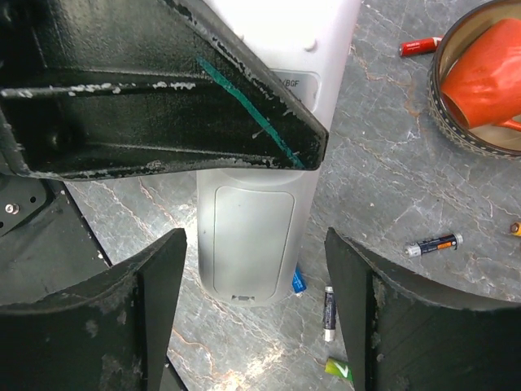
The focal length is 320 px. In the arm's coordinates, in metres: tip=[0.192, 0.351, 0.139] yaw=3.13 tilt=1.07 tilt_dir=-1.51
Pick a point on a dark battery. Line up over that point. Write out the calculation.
Dark battery: at (327, 305)
Spot straight below the gripper: (254, 234)
Error right in the image ≈ 0.041 m
Error up in the image ≈ -0.052 m
Image right, in the arm's axes = (cos(yaw), sin(yaw)) = (cos(3.13), sin(3.13)) = (-1.000, 0.012)
Image up, in the arm's axes = (-sin(yaw), cos(yaw)) = (-0.012, -1.000)
Move = error right × image right + error up × image up = 0.041 × (-1.000, 0.012) + (-0.052) × (-0.012, -1.000) = (-0.040, 0.052) m
New position = tip + move = (0.192, 0.351) + (-0.040, 0.052) = (0.152, 0.403) m
Distance to move = √((-0.040)² + 0.052²) = 0.066 m
Already lined up (within 0.02 m)? 0.066 ≥ 0.02, so no
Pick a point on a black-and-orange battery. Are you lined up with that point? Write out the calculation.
Black-and-orange battery: at (435, 242)
Spot straight below the gripper: (254, 234)
Error right in the image ≈ 0.125 m
Error up in the image ≈ -0.003 m
Image right, in the arm's axes = (cos(yaw), sin(yaw)) = (cos(3.13), sin(3.13)) = (-1.000, 0.012)
Image up, in the arm's axes = (-sin(yaw), cos(yaw)) = (-0.012, -1.000)
Move = error right × image right + error up × image up = 0.125 × (-1.000, 0.012) + (-0.003) × (-0.012, -1.000) = (-0.125, 0.005) m
New position = tip + move = (0.192, 0.351) + (-0.125, 0.005) = (0.067, 0.356) m
Distance to move = √((-0.125)² + 0.005²) = 0.125 m
Lined up (within 0.02 m)? 0.125 ≥ 0.02, so no
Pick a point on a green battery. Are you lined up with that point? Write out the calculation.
Green battery: at (338, 369)
Spot straight below the gripper: (254, 234)
Error right in the image ≈ 0.046 m
Error up in the image ≈ -0.098 m
Image right, in the arm's axes = (cos(yaw), sin(yaw)) = (cos(3.13), sin(3.13)) = (-1.000, 0.012)
Image up, in the arm's axes = (-sin(yaw), cos(yaw)) = (-0.012, -1.000)
Move = error right × image right + error up × image up = 0.046 × (-1.000, 0.012) + (-0.098) × (-0.012, -1.000) = (-0.045, 0.099) m
New position = tip + move = (0.192, 0.351) + (-0.045, 0.099) = (0.147, 0.450) m
Distance to move = √((-0.045)² + 0.099²) = 0.109 m
Lined up (within 0.02 m)? 0.109 ≥ 0.02, so no
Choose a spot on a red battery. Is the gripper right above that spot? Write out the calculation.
Red battery: at (419, 46)
Spot straight below the gripper: (254, 234)
Error right in the image ≈ 0.128 m
Error up in the image ≈ 0.162 m
Image right, in the arm's axes = (cos(yaw), sin(yaw)) = (cos(3.13), sin(3.13)) = (-1.000, 0.012)
Image up, in the arm's axes = (-sin(yaw), cos(yaw)) = (-0.012, -1.000)
Move = error right × image right + error up × image up = 0.128 × (-1.000, 0.012) + 0.162 × (-0.012, -1.000) = (-0.130, -0.160) m
New position = tip + move = (0.192, 0.351) + (-0.130, -0.160) = (0.062, 0.191) m
Distance to move = √((-0.130)² + (-0.160)²) = 0.206 m
Lined up (within 0.02 m)? 0.206 ≥ 0.02, so no
